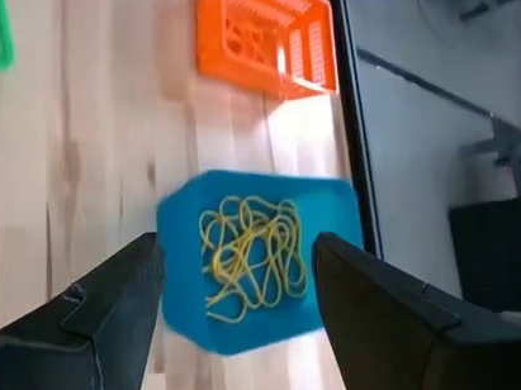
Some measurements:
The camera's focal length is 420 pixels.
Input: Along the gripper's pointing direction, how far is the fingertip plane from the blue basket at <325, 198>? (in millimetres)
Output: 278mm
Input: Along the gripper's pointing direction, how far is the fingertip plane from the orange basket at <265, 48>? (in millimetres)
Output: 380mm
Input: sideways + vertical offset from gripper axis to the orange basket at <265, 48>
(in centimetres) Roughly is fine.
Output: Right by 5cm; up by 3cm
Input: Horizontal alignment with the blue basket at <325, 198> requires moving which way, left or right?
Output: Right
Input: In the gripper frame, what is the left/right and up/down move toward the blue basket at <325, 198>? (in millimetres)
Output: Right by 105mm; down by 101mm
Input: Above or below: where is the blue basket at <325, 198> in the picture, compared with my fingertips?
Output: Above
